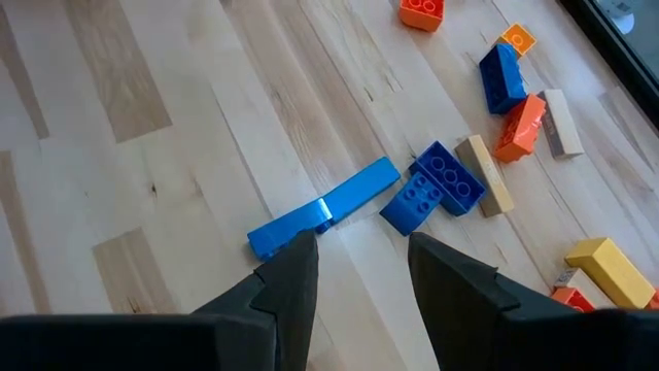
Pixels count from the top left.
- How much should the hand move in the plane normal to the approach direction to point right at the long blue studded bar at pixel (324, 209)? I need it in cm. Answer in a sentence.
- Move 1.9 cm to the left and 5.9 cm down.
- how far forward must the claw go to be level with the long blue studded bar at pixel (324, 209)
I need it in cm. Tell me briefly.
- 15.6 cm from the fingertips.
